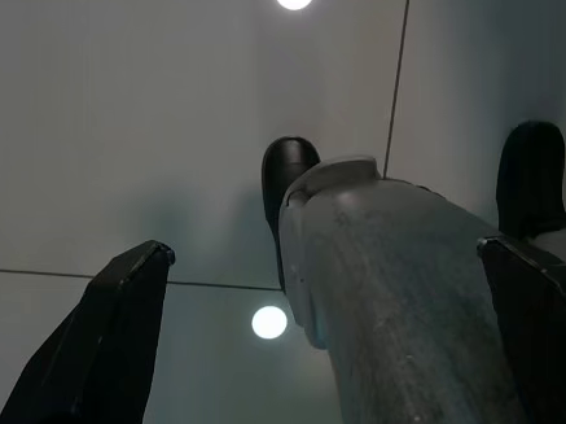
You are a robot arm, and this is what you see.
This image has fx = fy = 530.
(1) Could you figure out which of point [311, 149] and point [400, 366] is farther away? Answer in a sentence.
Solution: Point [311, 149] is the more distant one.
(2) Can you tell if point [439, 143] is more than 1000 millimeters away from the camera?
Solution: nope
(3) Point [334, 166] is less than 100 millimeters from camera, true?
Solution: nope
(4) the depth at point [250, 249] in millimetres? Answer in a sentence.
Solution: It's about 613 millimeters away.
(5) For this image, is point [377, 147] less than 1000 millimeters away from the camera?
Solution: yep
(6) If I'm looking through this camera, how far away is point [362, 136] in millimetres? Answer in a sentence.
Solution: It's 593 millimeters away.
